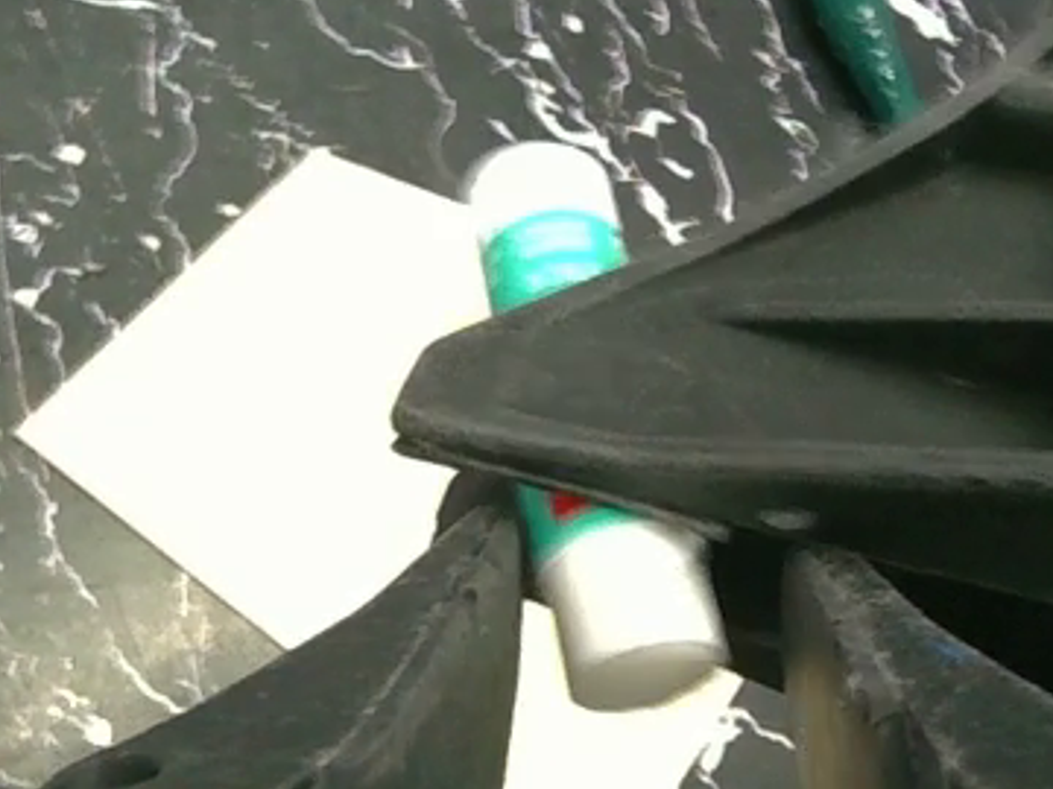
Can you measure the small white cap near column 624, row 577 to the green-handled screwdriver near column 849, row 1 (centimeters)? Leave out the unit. 43.4
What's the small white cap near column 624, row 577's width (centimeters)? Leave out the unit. 1.6
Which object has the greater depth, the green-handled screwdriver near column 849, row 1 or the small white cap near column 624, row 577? green-handled screwdriver
